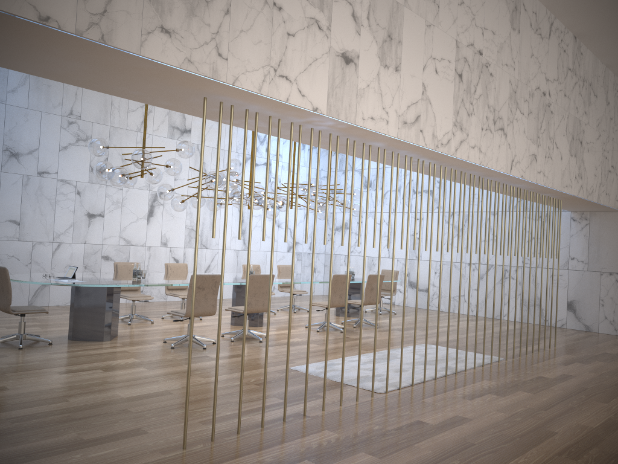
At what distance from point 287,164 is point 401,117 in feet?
33.3

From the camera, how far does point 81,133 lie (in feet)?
35.6

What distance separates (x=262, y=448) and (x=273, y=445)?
0.10 metres

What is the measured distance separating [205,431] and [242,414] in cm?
50

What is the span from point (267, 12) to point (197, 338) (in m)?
4.90

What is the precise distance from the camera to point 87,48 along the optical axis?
3.04 m

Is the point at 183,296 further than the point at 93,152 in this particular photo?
Yes

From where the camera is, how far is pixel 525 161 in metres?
7.18

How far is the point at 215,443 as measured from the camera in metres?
3.84

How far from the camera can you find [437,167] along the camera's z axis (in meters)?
6.60

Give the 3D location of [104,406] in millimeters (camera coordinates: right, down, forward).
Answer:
(-1736, 1475, 4534)

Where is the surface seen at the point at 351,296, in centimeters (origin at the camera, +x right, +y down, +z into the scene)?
(90, 136, 1135)

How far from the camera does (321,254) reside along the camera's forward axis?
53.0 ft

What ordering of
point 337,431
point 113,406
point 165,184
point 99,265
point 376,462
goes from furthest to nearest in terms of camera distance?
1. point 99,265
2. point 165,184
3. point 113,406
4. point 337,431
5. point 376,462

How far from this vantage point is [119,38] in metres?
3.02

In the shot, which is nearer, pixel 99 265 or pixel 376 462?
pixel 376 462

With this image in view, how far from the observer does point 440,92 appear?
218 inches

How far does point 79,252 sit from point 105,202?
3.79ft

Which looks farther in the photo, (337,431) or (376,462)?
(337,431)

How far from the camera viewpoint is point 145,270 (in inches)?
315

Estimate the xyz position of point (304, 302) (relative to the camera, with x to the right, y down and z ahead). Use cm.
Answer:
(-12, 182, 1382)

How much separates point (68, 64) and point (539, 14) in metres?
6.50

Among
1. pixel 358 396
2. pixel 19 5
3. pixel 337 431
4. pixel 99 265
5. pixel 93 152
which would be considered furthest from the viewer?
pixel 99 265
